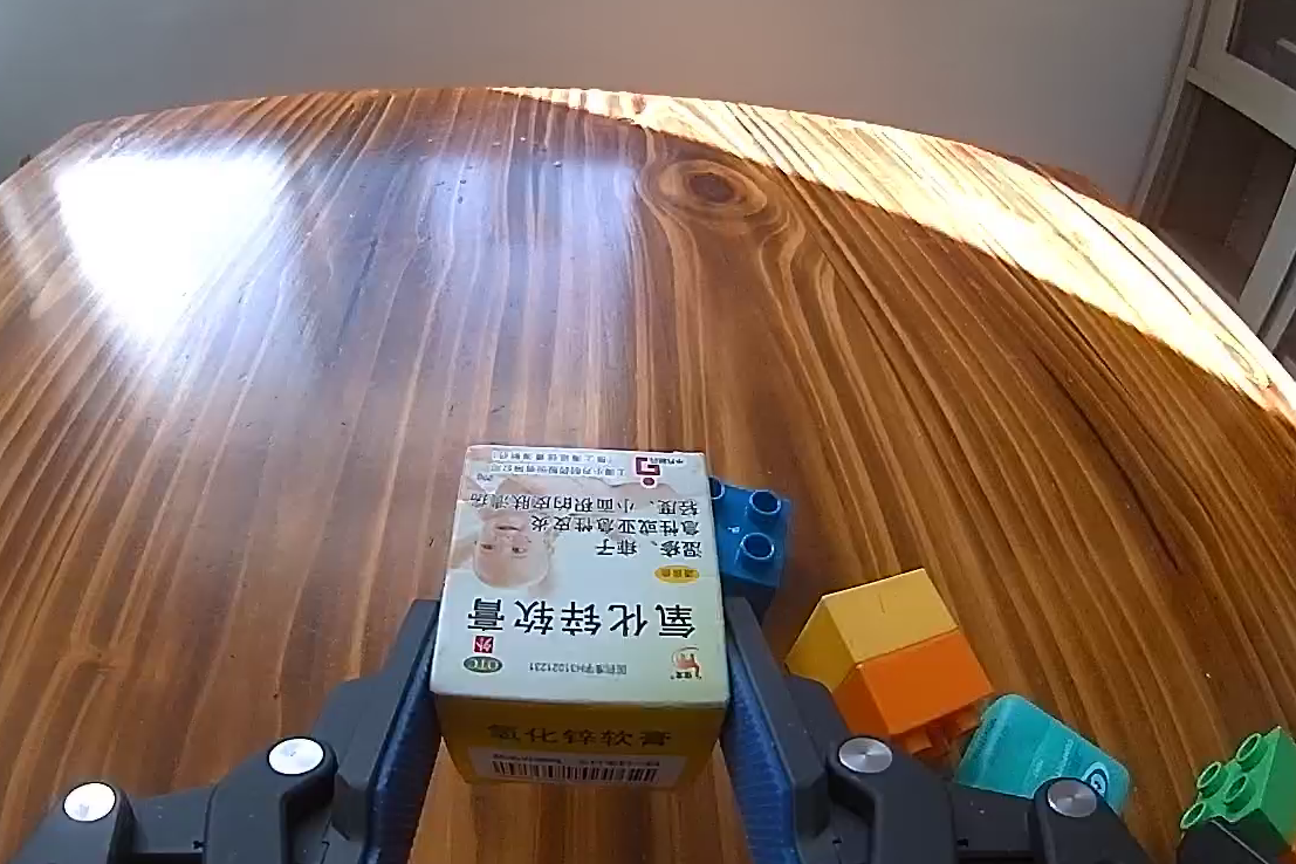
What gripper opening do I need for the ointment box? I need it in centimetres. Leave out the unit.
4.2

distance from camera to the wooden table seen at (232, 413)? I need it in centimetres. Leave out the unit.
23.6

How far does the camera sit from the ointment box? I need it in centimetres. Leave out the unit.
10.7

